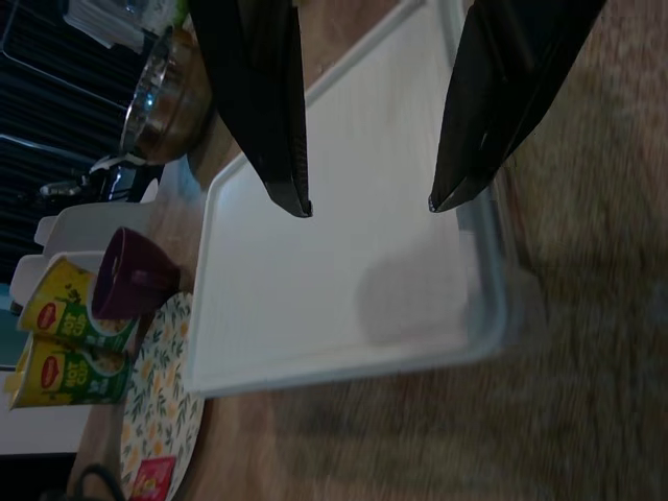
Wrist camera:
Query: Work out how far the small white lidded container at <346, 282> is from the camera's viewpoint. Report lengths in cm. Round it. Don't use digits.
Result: Seventeen centimetres.
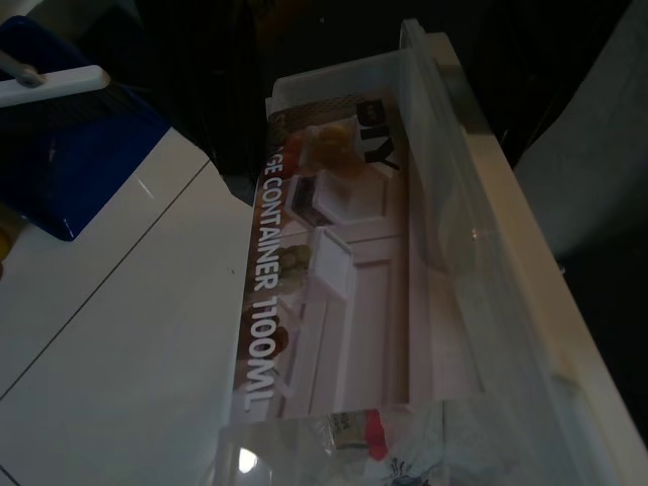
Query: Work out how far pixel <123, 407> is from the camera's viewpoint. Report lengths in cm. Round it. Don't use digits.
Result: Forty-one centimetres.
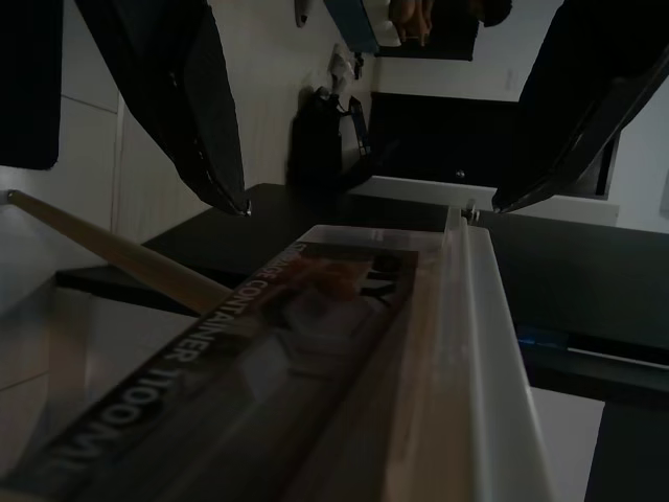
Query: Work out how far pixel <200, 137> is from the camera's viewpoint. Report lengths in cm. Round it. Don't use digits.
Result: Eight centimetres.
